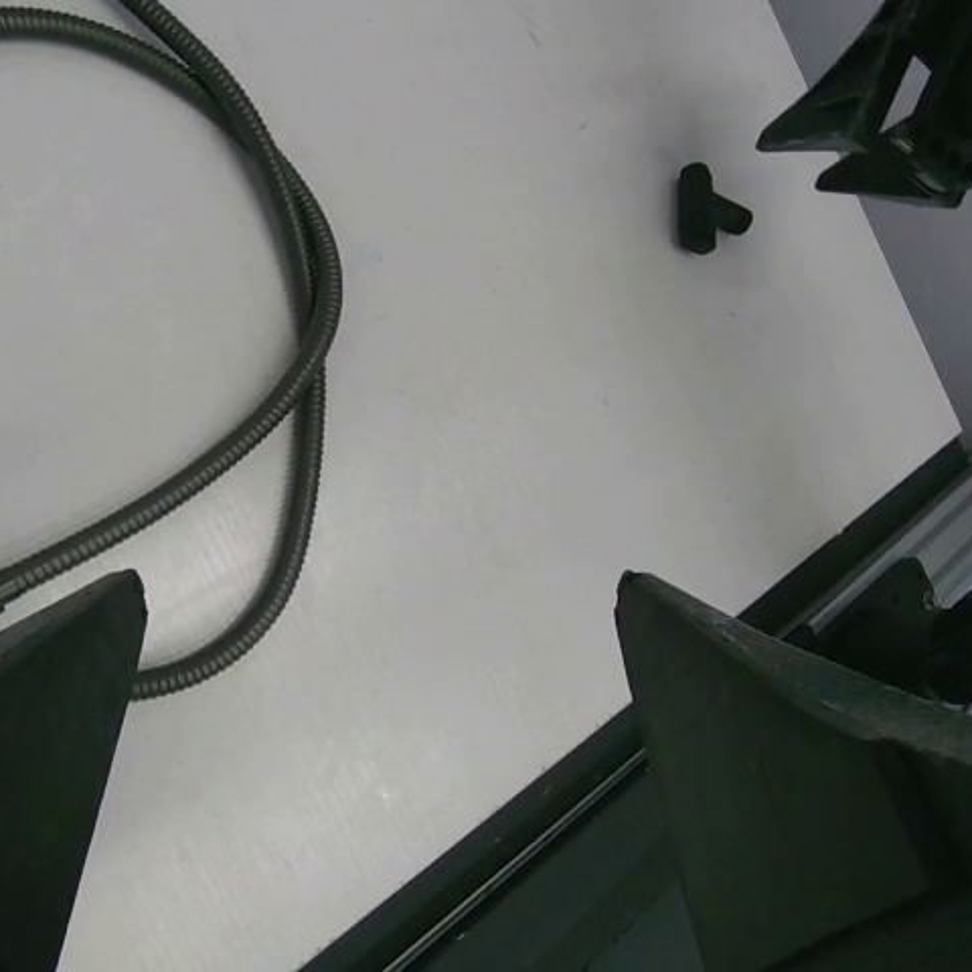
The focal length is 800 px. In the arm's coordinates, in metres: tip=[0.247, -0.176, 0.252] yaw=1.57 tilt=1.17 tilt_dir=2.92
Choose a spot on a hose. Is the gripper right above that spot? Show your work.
Hose: pixel (183, 65)
Spot straight below the gripper: (145, 643)
Gap right in the image ≈ -0.002 m
Gap up in the image ≈ 0.298 m
Image right, in the arm's axes = (cos(yaw), sin(yaw)) = (cos(1.57), sin(1.57)) = (0.001, 1.000)
Image up, in the arm's axes = (-sin(yaw), cos(yaw)) = (-1.000, 0.001)
Move = gap right · image right + gap up · image up = -0.002 · (0.001, 1.000) + 0.298 · (-1.000, 0.001) = (-0.298, -0.002) m
Target = tip + move = (0.247, -0.176) + (-0.298, -0.002) = (-0.051, -0.178) m
Distance to move = √((-0.298)² + (-0.002)²) = 0.298 m
Lined up (within 0.02 m)? 0.298 ≥ 0.02, so no
